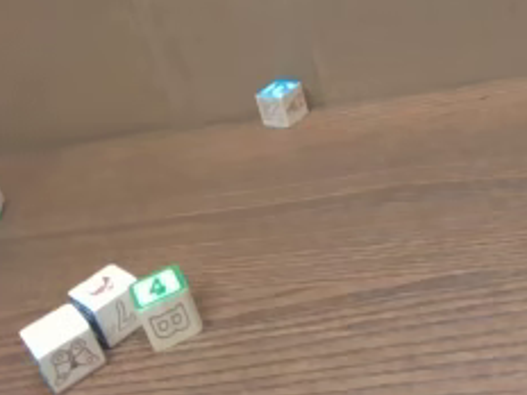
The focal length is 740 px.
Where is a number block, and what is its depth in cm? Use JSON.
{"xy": [162, 298], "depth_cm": 39.6}
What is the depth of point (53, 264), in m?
0.514
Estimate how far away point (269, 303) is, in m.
0.419
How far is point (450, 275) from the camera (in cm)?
40.2
